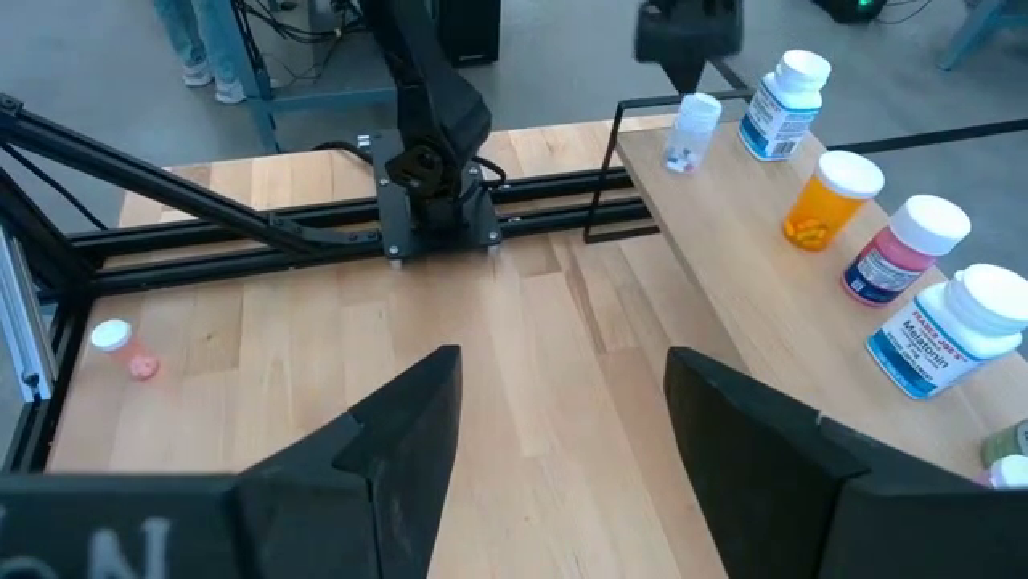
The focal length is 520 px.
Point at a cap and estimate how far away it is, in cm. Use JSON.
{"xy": [929, 224], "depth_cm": 32.1}
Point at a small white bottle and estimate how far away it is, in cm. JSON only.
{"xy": [697, 119], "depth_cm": 42.3}
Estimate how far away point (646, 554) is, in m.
0.401
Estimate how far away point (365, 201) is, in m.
0.595
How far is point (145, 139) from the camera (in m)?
1.813
